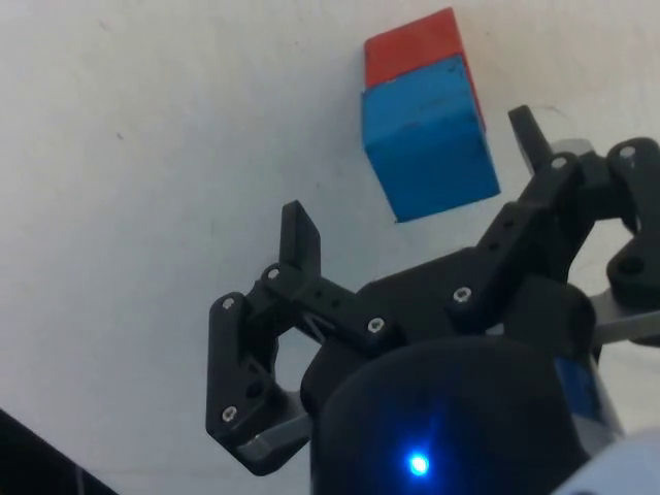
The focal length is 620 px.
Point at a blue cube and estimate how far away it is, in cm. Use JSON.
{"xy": [423, 129], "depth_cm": 26.1}
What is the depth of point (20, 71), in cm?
35.9
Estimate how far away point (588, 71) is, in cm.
35.2
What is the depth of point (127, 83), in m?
0.362
